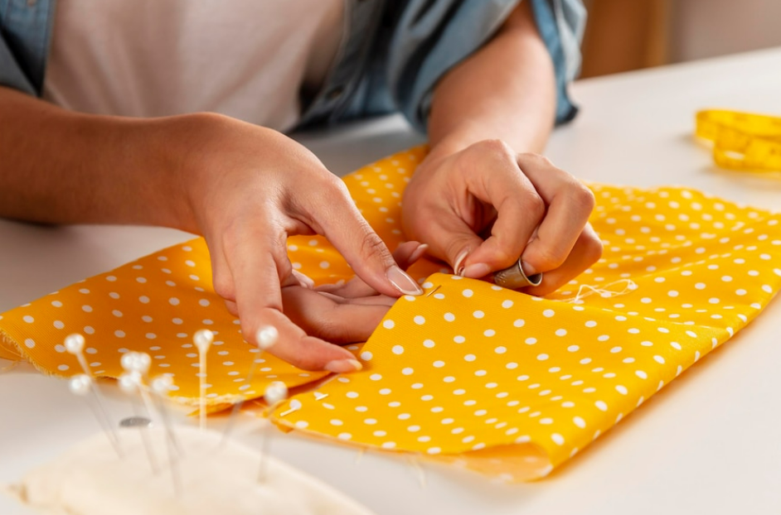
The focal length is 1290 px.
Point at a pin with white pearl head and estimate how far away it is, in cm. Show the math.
Pixel: (171, 437)
Opposite edges: (159, 376), (179, 495)
Apparent span = sqrt((179 - 159)^2 + (495 - 376)^2) = 121 px
True span ≈ 3.8 cm
Distance from the camera = focal length * true span / apparent span = 1290 * 3.8 / 121 = 40.5 cm
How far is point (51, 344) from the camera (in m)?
0.497
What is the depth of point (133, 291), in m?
0.538
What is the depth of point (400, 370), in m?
0.480
